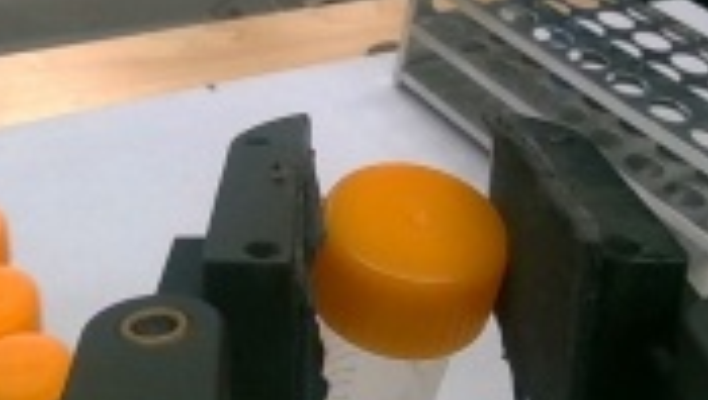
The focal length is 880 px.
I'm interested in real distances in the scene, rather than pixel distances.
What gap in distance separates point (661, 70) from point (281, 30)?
265 millimetres

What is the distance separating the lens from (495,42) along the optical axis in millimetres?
462

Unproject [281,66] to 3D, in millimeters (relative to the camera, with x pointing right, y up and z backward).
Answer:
(-46, 84, -548)

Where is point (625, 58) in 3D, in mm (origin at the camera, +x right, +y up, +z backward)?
(127, 67, -418)

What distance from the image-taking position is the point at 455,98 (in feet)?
1.552

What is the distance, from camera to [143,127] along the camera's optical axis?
440 mm

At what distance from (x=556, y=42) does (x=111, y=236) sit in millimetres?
228

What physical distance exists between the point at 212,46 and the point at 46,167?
0.593 feet

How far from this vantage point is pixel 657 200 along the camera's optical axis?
0.381 metres

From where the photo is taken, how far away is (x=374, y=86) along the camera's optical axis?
50.5 centimetres

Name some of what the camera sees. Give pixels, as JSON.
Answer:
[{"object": "orange cap", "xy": [410, 256]}]

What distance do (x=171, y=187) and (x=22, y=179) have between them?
0.068 meters

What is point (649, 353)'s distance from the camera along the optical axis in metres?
0.080

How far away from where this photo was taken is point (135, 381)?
2.57 inches

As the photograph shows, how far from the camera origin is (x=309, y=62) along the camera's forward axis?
0.556 m
